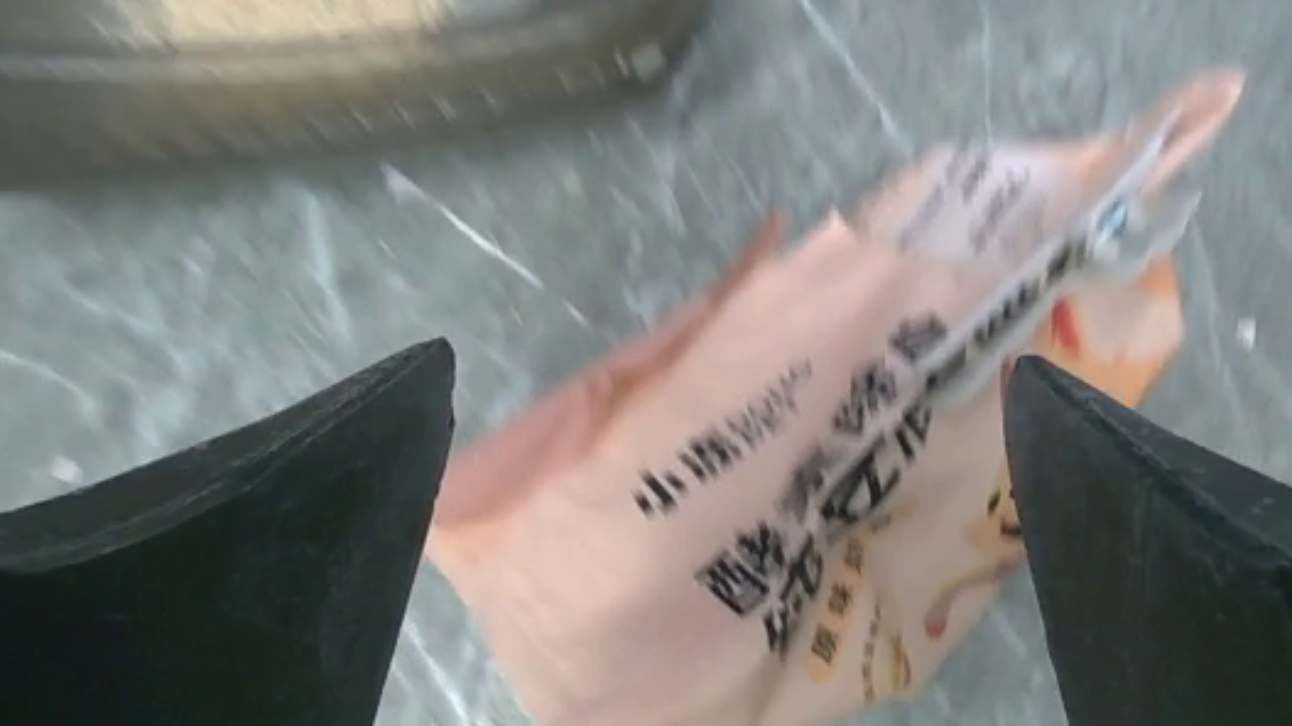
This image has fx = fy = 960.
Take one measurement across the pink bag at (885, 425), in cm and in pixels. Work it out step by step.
Actual size ≈ 24.4 cm
Edge pixels: (521, 696), (1193, 198)
Apparent size = √((1193 − 521)² + (696 − 198)²) = 836 px
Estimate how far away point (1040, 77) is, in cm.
46.4
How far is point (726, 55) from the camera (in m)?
0.466
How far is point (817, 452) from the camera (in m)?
0.250
